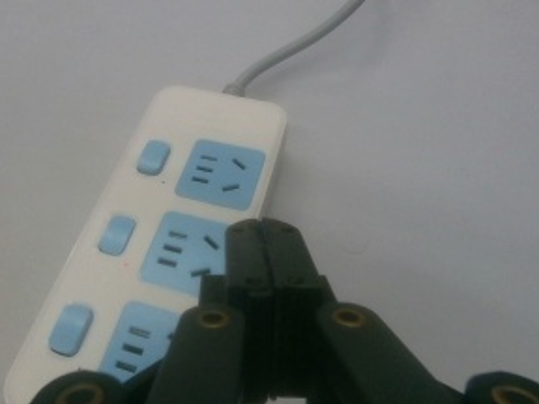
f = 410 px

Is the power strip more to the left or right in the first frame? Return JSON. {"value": "left"}
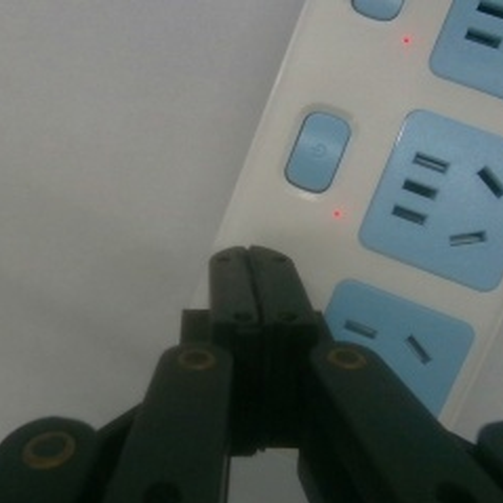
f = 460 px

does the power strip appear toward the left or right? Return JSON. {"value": "right"}
